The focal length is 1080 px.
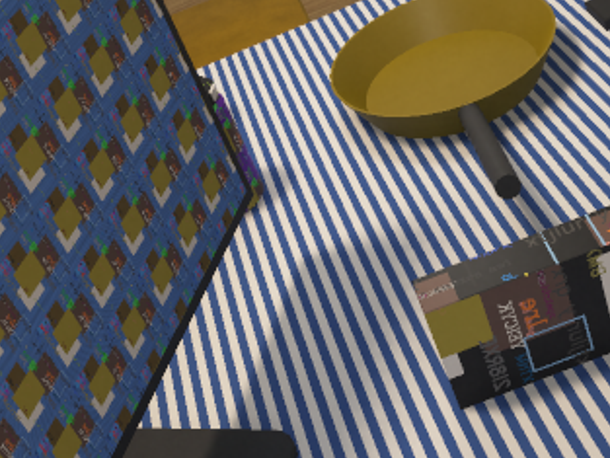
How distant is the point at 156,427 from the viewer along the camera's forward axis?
0.881 meters

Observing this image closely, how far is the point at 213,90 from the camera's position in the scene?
0.997 meters

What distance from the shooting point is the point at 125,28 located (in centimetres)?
77.2

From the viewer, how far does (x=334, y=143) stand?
3.625 feet

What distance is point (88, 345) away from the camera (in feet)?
2.361

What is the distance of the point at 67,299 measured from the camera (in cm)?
70.2

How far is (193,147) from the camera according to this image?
84.7cm

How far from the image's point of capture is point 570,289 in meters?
0.733

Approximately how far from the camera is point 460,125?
1031mm
